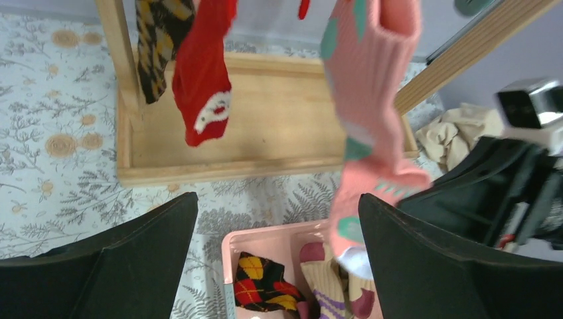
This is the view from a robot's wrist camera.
1. If the gripper slid straight sideways into the red sock at (204, 90), which side of the red sock at (204, 90), as the camera sees it, would not take the hit, right or left?
Left
2. To bring the camera into contact with one of the red sock at (204, 90) or the argyle sock at (264, 294), which needs less travel?
The red sock
3. Taking image rows numbered from the bottom, is the row of the red sock at (204, 90) minus the row of the argyle sock at (264, 294) positive or negative?
Positive
